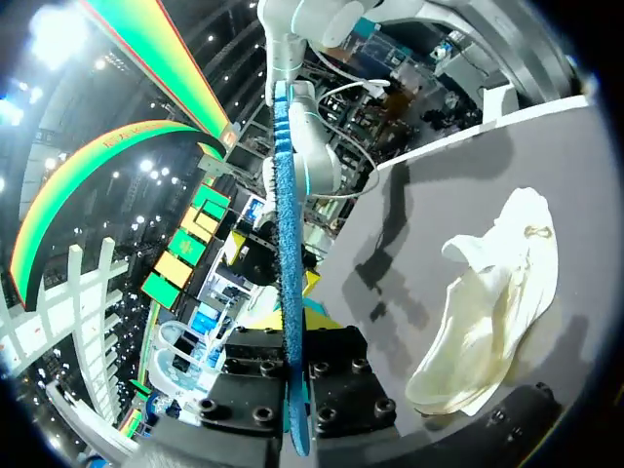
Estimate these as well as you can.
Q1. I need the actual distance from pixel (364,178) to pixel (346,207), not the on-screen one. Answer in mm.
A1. Pixel (364,178) and pixel (346,207) are 499 millimetres apart.

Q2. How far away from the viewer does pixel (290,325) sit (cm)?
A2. The camera sees pixel (290,325) at a depth of 7.0 centimetres.

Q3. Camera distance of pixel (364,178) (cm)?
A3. The distance between the lens and pixel (364,178) is 266.6 centimetres.

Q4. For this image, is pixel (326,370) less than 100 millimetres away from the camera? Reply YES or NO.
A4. YES

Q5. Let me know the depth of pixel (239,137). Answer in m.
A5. The range from the camera to pixel (239,137) is 2.111 metres.

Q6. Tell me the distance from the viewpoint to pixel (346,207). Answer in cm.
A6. The depth of pixel (346,207) is 294.6 centimetres.

